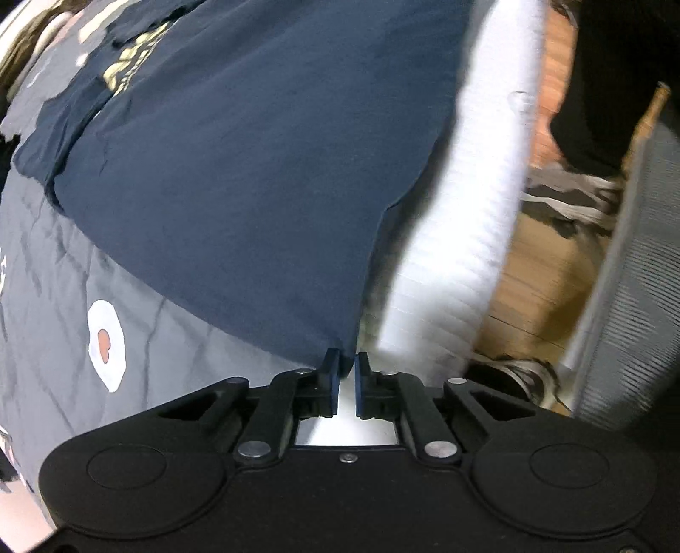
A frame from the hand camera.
range to the point at <96, 212>: 8.2 inches
the point at <79, 330> depth from viewpoint: 8.0 inches
true distance the point at <389, 124> to the point at <197, 191>: 5.3 inches
depth of the point at <367, 301>: 7.8 inches
the point at <484, 169> z distance from camera: 7.9 inches
lens-to-point at <197, 191> distance: 7.6 inches
distance camera to the point at <389, 124>: 7.4 inches
